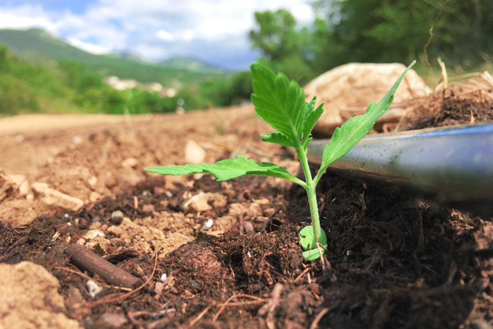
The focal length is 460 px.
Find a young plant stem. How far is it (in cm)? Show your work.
Pixel: (310, 193)
Endpoints: (300, 145), (319, 242)
Size in the image = sqrt((319 - 300)^2 + (242 - 145)^2) = 99 px
Real size: about 3.5 cm
Distance from the camera = focal length * real size / size in the image = 460 * 3.5 / 99 = 16.3 cm
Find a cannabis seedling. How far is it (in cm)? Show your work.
Pixel: (296, 135)
Endpoints: (144, 169), (414, 62)
Size in the image = sqrt((414 - 144)^2 + (169 - 62)^2) = 290 px
Real size: about 10.0 cm
Distance from the camera = focal length * real size / size in the image = 460 * 10.0 / 290 = 15.9 cm
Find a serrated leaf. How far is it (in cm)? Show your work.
Pixel: (226, 168)
Endpoints: (145, 168), (295, 179)
Size in the image = sqrt((295 - 145)^2 + (179 - 168)^2) = 150 px
Real size: about 5.1 cm
Distance from the camera = focal length * real size / size in the image = 460 * 5.1 / 150 = 15.6 cm
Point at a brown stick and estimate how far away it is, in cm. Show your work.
Pixel: (100, 267)
Endpoints: (67, 249), (137, 286)
Size in the image = sqrt((137 - 67)^2 + (286 - 249)^2) = 79 px
Real size: about 2.8 cm
Distance from the camera = focal length * real size / size in the image = 460 * 2.8 / 79 = 16.3 cm
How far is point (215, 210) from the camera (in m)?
0.238
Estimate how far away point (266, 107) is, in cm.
15.0
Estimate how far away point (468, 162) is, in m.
0.137
